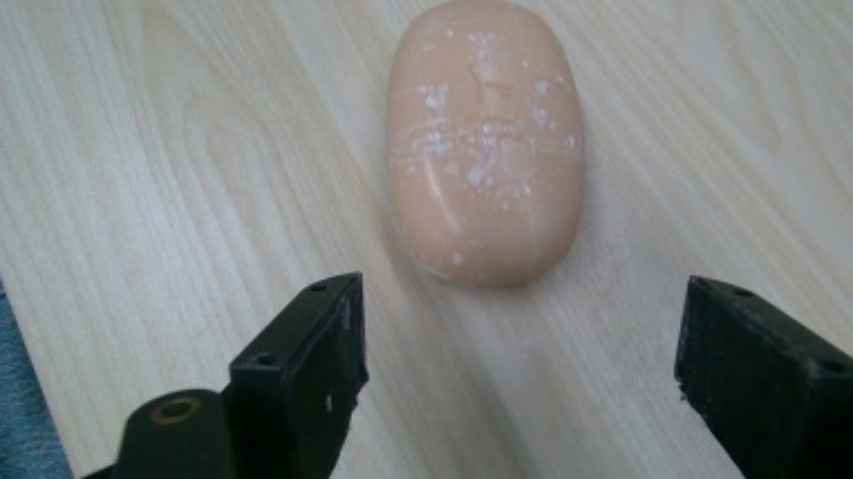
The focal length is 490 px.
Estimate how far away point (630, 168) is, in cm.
16.4
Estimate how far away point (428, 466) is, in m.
0.139
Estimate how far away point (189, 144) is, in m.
0.154
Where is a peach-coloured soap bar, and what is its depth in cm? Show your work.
Position in the image: (486, 128)
Opposite edges: (388, 143), (580, 143)
Size in pixels = 580 − 388 = 192 px
True size ≈ 5.5 cm
Depth = focal length × true size ÷ size in pixels = 490 × 5.5 ÷ 192 = 14.0 cm
